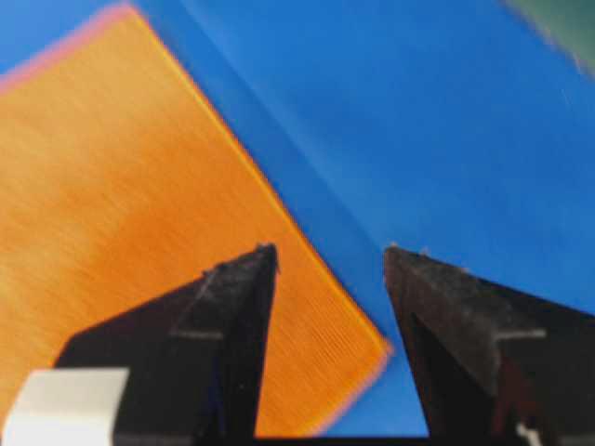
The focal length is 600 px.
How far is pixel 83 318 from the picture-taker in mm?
316

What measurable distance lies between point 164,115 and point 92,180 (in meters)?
0.058

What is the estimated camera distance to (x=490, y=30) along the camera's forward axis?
14.84 inches

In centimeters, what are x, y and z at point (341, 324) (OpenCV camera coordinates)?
(2.4, 4.7, 30.5)

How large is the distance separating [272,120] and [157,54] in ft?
0.307

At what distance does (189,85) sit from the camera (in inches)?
14.86

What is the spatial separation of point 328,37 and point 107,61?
0.144 meters

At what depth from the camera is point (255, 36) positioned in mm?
395

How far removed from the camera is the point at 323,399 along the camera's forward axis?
11.44 inches

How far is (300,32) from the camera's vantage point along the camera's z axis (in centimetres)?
39.3

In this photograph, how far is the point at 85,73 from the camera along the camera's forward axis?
38.9cm

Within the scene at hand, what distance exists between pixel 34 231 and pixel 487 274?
0.248 m

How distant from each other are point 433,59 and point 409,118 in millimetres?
47

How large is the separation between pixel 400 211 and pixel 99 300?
0.549 feet

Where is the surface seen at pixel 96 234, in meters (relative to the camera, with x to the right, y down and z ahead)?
(-0.110, 0.002, 0.336)

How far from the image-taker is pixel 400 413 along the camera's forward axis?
0.285 m

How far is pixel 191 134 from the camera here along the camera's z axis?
14.19 inches

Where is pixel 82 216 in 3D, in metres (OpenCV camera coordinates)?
(-0.120, -0.008, 0.342)
